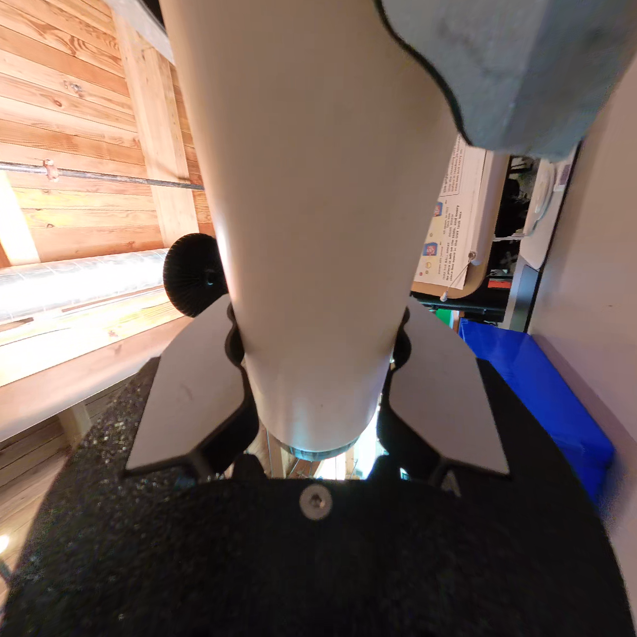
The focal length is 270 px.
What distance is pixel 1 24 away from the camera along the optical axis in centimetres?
161.9

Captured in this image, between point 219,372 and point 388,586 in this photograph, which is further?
point 219,372

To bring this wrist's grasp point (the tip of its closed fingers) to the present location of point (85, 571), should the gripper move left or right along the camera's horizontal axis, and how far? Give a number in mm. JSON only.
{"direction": "left", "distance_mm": 38}

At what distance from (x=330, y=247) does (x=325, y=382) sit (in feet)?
0.168

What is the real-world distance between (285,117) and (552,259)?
0.488 m

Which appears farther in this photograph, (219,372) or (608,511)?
(608,511)

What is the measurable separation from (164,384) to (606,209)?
1.350 ft

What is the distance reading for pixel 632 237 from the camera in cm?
22.9

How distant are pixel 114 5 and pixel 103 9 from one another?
11.218 feet

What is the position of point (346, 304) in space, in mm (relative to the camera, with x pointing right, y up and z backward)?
(8, 4, -74)

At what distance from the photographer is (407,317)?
107mm

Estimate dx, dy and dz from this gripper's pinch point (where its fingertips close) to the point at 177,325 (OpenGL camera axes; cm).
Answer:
(-121.7, -6.9, -216.1)

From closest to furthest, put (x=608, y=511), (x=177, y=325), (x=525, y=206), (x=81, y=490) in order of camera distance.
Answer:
(x=81, y=490), (x=608, y=511), (x=525, y=206), (x=177, y=325)

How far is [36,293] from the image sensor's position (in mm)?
1326

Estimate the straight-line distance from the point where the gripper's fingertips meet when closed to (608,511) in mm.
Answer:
295

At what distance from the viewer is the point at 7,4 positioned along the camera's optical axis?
5.343 ft

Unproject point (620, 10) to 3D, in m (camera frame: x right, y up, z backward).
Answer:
(0.032, 0.033, -0.029)

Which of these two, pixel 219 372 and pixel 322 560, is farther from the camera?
pixel 219 372

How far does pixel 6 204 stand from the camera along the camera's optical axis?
147.4cm

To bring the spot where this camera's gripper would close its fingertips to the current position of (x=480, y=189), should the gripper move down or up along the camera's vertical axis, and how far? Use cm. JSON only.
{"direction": "up", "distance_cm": 17.0}

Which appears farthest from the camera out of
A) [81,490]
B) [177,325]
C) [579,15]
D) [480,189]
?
[177,325]

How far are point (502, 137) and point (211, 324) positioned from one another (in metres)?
0.097

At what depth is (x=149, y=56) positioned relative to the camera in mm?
2115

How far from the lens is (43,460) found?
2.085 metres

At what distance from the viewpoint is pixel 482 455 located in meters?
0.060

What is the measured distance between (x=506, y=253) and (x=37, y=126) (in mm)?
3298

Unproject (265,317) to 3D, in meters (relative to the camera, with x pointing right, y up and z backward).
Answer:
(-0.016, 0.000, -0.082)
